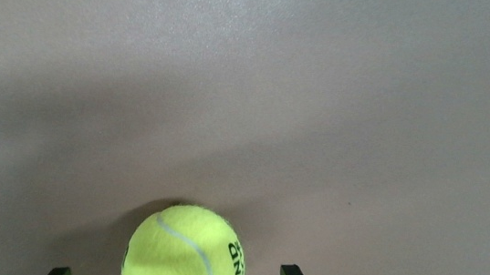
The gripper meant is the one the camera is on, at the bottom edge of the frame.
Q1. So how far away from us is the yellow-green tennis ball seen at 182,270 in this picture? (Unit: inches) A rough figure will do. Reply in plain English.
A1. The estimated depth of the yellow-green tennis ball seen at 182,270 from the camera is 7in.

